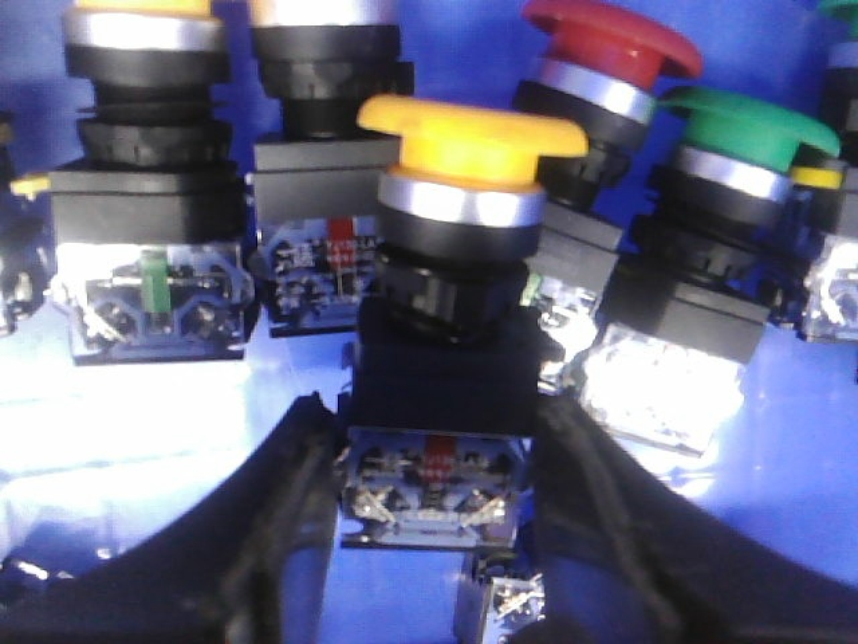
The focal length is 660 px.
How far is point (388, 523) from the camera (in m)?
0.117
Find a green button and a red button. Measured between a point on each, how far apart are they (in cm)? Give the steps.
Green button: at (751, 128), depth: about 13.7 cm
Red button: at (610, 38), depth: about 12.9 cm
Gap across the image: about 3.5 cm
Depth gap = 13.7 - 12.9 = 0.8 cm
Straight-line distance = sqrt(gap across the image^2 + depth gap^2) = sqrt(3.5^2 + 0.8^2) = 3.6 cm
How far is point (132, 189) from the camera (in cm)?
12.2
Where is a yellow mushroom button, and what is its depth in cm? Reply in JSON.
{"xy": [469, 134], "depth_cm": 9.4}
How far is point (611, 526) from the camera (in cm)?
7.3
